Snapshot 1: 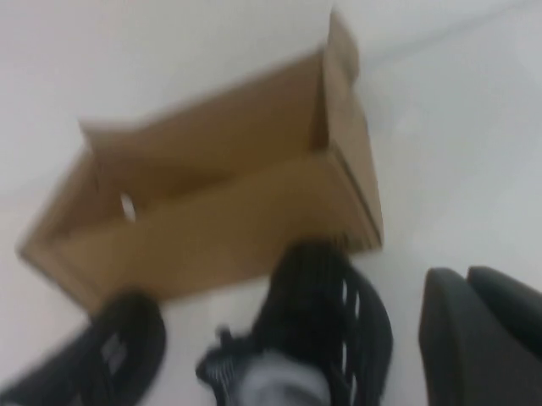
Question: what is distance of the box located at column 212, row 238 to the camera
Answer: 45.3 centimetres

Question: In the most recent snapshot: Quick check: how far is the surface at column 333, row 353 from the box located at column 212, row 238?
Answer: 17.0 centimetres

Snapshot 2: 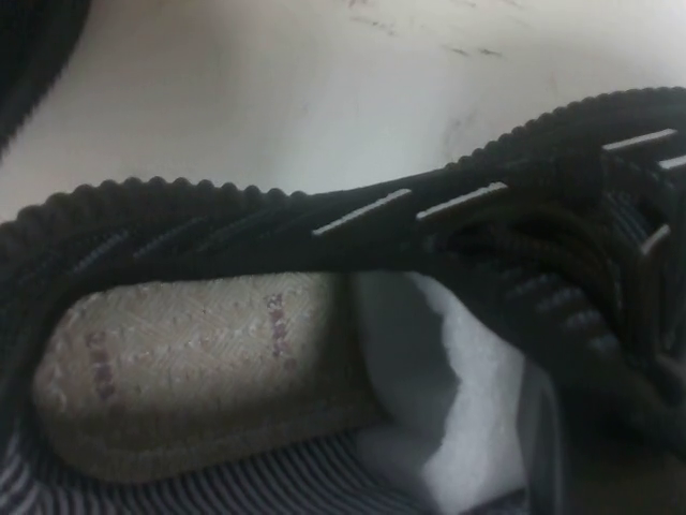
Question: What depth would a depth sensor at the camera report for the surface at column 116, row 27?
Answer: 24.5 centimetres

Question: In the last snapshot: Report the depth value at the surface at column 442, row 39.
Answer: 24.0 centimetres

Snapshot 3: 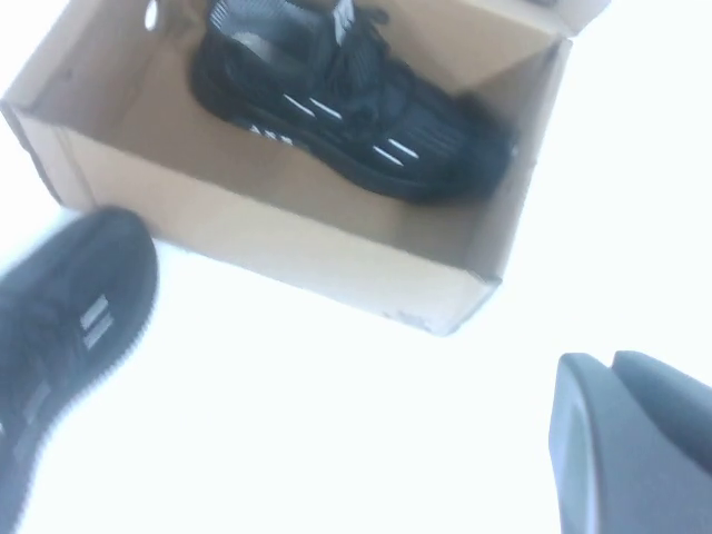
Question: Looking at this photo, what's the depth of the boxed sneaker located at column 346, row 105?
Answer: 50.4 centimetres

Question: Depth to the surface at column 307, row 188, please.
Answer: 54.7 centimetres

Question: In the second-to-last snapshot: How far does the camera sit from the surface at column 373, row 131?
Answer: 24.4 centimetres

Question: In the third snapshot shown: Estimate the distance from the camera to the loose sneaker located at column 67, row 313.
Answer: 42.6 centimetres

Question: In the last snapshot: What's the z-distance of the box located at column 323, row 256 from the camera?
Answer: 44.2 centimetres

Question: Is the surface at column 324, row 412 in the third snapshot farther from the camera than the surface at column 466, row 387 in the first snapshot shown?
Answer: Yes

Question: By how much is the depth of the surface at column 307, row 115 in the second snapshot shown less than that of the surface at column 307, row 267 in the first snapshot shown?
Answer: 13.4 centimetres

